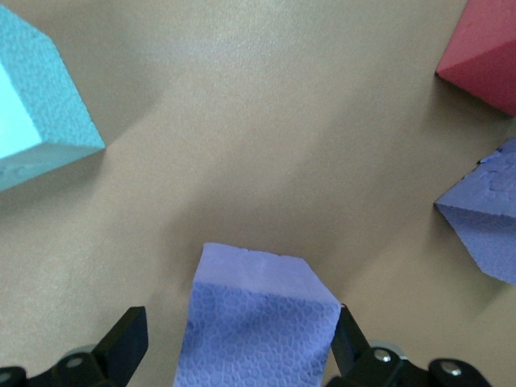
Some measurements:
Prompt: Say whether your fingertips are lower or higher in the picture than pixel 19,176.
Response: The fingertips are lower in the picture.

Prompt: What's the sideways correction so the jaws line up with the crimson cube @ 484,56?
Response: The left/right gap between the gripper fingers and the crimson cube @ 484,56 measures 11.6 cm to the right.

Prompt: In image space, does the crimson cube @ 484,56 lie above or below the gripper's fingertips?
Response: In the picture, the crimson cube @ 484,56 is above the gripper's fingertips.

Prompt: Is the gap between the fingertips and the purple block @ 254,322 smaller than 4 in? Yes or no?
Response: Yes

